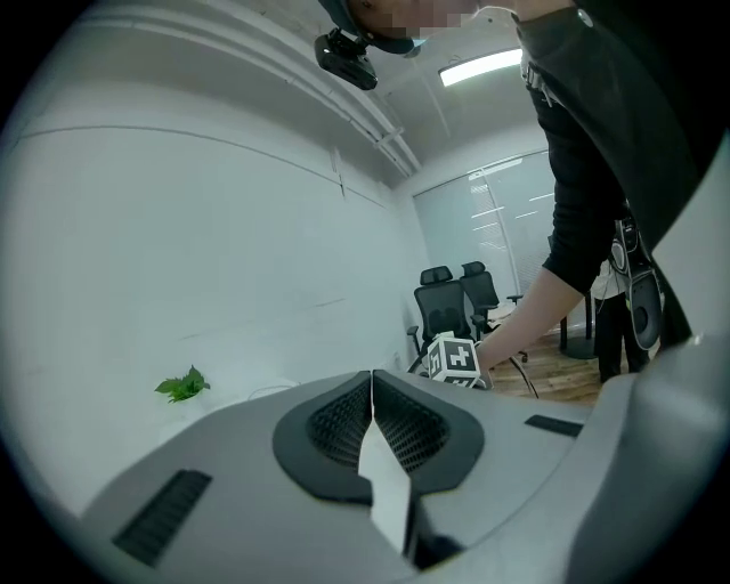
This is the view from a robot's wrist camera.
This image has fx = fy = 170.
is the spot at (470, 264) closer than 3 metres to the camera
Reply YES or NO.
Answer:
YES
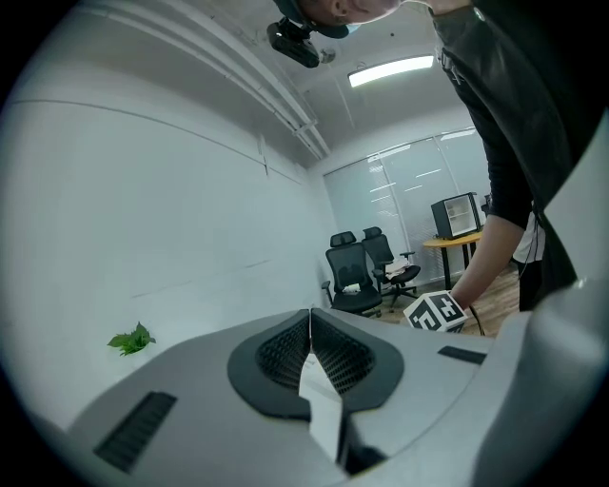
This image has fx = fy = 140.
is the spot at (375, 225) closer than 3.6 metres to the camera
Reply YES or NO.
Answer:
YES
